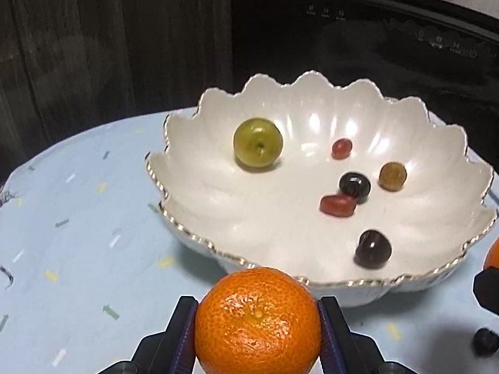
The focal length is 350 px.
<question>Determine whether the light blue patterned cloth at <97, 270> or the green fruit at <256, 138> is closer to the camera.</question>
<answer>The light blue patterned cloth sits closer.</answer>
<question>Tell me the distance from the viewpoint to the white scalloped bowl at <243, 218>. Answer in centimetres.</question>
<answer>29.7 cm or so.</answer>
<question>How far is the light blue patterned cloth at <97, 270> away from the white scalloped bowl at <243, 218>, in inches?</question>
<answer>Looks like 5.1 in.</answer>
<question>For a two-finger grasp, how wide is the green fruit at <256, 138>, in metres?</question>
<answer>roughly 0.047 m</answer>
